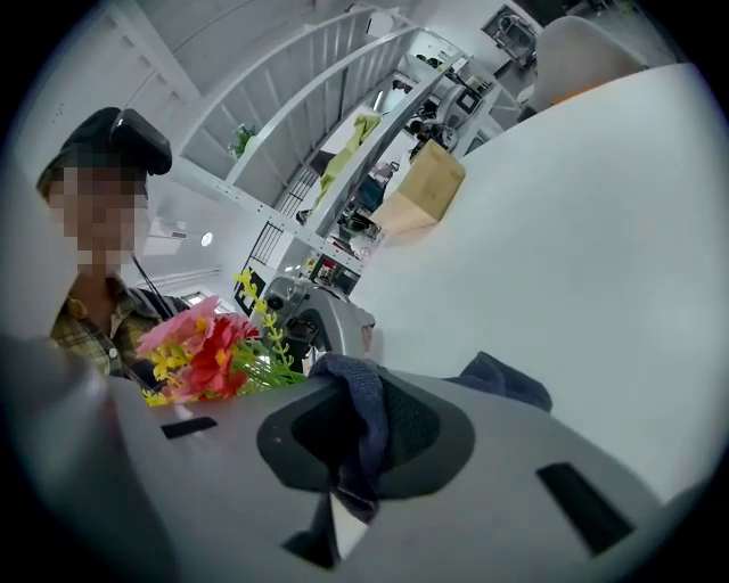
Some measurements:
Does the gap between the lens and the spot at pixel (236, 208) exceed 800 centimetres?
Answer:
No
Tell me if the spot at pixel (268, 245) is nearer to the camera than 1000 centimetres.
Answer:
Yes
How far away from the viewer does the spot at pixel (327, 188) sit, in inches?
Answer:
That's 34.0 inches.
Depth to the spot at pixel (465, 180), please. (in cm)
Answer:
I'd estimate 23.8 centimetres.
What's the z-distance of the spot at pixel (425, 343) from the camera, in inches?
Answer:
6.7 inches or so.
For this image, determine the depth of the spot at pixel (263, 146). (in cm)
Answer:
57.4 centimetres from the camera.
